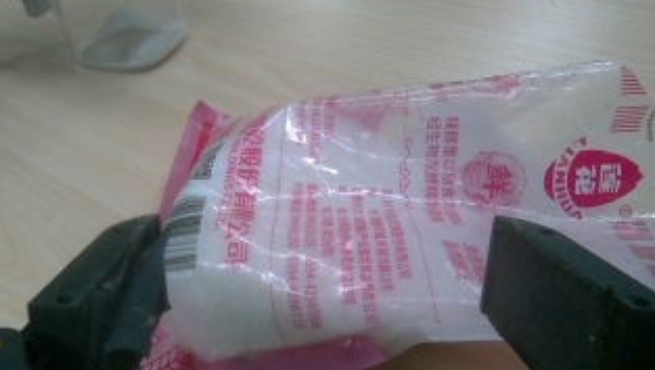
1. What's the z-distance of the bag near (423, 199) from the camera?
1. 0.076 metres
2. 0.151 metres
2
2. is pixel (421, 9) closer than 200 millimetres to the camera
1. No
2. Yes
1
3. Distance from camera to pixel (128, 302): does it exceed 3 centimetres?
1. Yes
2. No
1
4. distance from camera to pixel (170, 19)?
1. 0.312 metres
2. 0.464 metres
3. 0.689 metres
1
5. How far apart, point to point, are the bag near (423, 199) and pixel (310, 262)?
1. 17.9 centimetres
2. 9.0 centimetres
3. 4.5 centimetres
3
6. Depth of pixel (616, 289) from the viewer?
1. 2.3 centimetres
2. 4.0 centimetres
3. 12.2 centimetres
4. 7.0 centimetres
4
